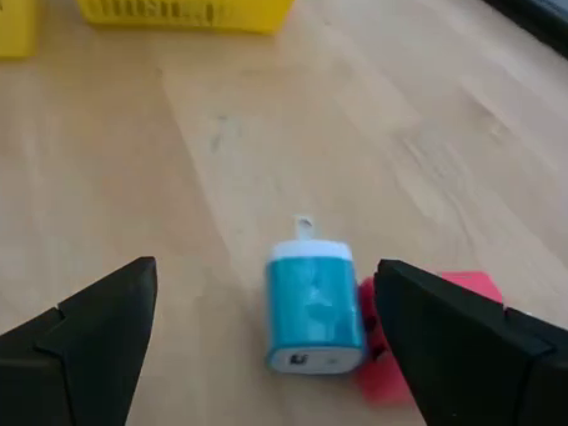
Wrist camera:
(1) What's the minimum gripper opening that fits around the teal charger at (317, 342) (m)?
Solution: Approx. 0.027 m.
(2) The teal charger at (317, 342) — real length (m)?
Solution: Approx. 0.041 m.
